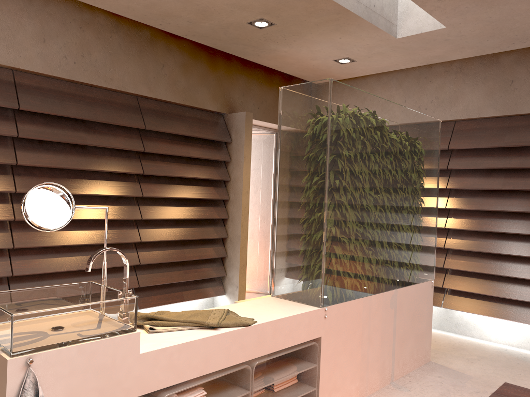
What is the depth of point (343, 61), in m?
4.316
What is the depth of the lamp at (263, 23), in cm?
350.1
